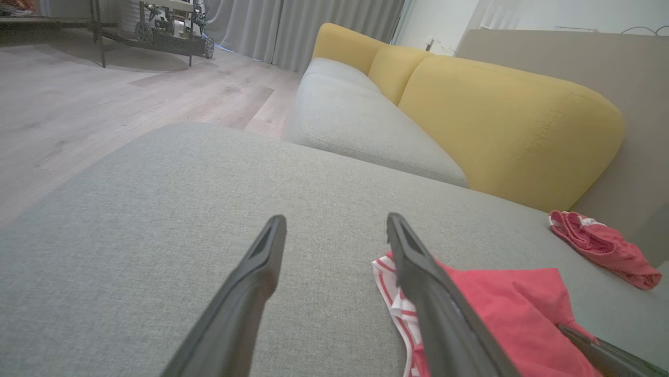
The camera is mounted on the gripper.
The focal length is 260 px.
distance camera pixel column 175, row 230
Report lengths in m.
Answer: 0.243 m
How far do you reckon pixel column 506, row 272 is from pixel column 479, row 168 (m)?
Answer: 0.631 m
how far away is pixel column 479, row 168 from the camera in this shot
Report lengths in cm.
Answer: 81.0 cm
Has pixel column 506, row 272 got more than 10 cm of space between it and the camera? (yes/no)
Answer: yes
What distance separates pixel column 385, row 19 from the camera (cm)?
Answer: 317.9 cm
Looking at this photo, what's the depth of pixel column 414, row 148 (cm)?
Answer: 76.8 cm
